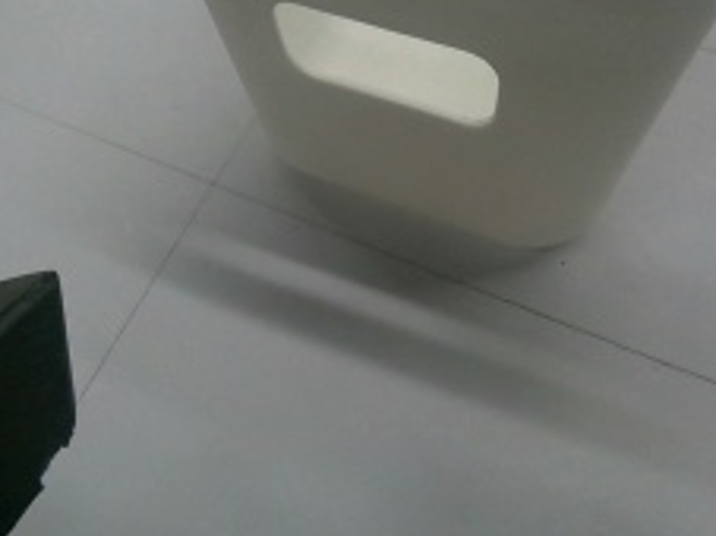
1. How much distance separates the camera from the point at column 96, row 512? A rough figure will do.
~155 mm.
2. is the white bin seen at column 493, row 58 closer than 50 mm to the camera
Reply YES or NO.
NO.
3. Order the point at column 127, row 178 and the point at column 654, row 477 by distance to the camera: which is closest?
The point at column 654, row 477.
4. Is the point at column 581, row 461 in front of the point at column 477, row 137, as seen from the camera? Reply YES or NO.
NO.
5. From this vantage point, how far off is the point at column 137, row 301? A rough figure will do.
~176 mm.
